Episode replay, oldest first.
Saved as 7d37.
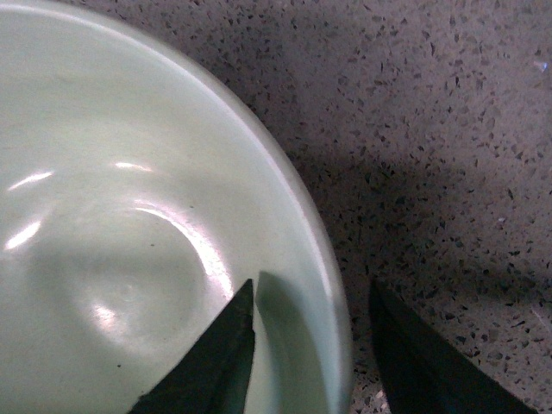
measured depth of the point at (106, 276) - 11.9 cm
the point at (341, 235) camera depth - 11.1 cm
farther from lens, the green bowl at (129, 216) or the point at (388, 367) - the green bowl at (129, 216)
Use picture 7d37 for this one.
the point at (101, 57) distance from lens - 7.2 cm
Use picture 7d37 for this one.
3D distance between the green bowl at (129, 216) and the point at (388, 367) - 9.1 cm
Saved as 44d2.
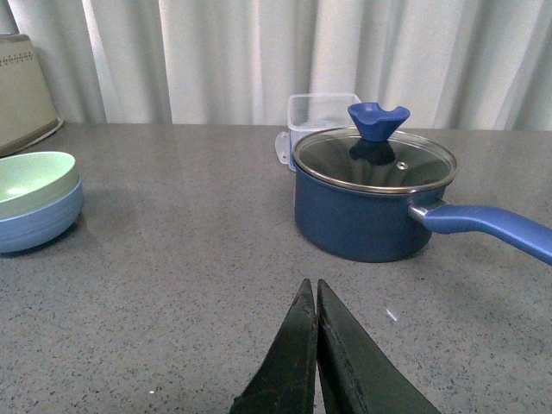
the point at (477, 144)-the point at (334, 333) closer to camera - the point at (334, 333)
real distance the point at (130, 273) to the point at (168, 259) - 3.9 cm
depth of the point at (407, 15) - 62.1 cm
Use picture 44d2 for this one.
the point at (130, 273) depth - 33.6 cm
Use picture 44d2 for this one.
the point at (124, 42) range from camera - 67.5 cm
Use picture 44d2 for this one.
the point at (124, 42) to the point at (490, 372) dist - 77.1 cm
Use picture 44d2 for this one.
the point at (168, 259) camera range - 35.6 cm
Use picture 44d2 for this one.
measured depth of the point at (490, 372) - 24.7 cm
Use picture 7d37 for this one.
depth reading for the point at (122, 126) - 9.8 cm
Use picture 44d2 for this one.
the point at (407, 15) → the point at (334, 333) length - 70.4 cm
